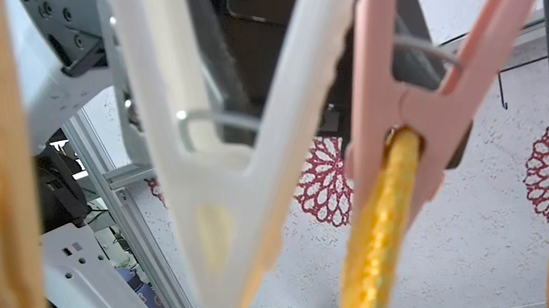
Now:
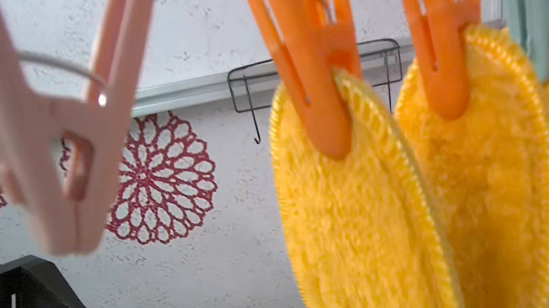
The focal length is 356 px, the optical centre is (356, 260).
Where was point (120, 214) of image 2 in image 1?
[321, 200]
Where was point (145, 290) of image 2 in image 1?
[335, 268]
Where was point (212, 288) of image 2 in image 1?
hidden
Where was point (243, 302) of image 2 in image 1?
[420, 287]
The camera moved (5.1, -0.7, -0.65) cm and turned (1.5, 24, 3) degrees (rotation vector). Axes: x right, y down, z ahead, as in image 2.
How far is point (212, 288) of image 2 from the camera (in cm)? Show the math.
In image 1: hidden, so can't triangulate
Depth by eye ≈ 63.8 cm
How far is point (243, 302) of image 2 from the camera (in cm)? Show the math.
In image 1: (420, 287)
Lens distortion: small
Corrected for the turn = (420, 287) rotated by (-1.5, -24, -3) degrees = (270, 297)
Parallax in x = 270 − 243 = 27 px
Pixels from centre = 270 − 356 = -86 px
Depth = (focal length × move right − pixels from centre × move ahead) ÷ parallax = (356 × 5.1 − (-86) × (-0.65)) ÷ 27 = (1815.6 − 55.9) ÷ 27 = 1759.7 ÷ 27 = 65.2 cm
